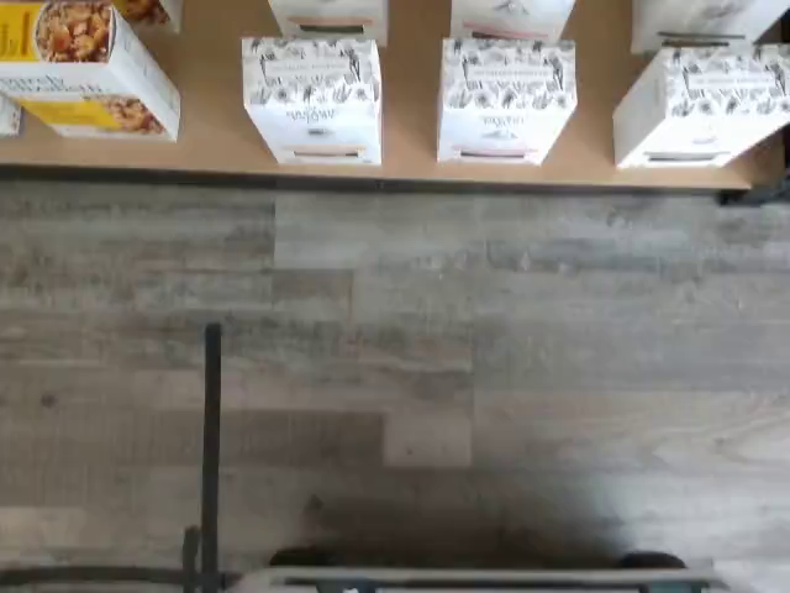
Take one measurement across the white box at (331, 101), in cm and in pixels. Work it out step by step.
Actual size ≈ 12.3 cm
Opposite edges: (245, 101), (380, 101)
Size in pixels = 380 - 245 = 135 px
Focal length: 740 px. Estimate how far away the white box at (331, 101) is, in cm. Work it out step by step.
Depth = focal length × actual size / size in pixels = 740 × 12.3 / 135 = 67.4 cm
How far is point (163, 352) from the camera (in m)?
0.910
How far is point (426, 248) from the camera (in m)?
0.921
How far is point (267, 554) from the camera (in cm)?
88.4
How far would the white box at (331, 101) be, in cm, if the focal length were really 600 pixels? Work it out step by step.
Depth = focal length × actual size / size in pixels = 600 × 12.3 / 135 = 54.7 cm
